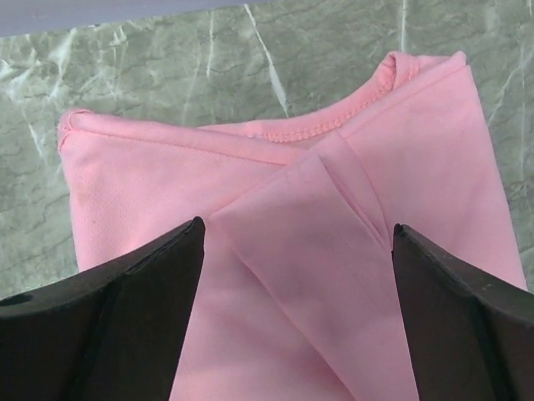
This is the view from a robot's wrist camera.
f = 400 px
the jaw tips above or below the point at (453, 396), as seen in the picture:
above
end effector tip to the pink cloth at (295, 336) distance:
6.8 centimeters
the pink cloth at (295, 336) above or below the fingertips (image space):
below
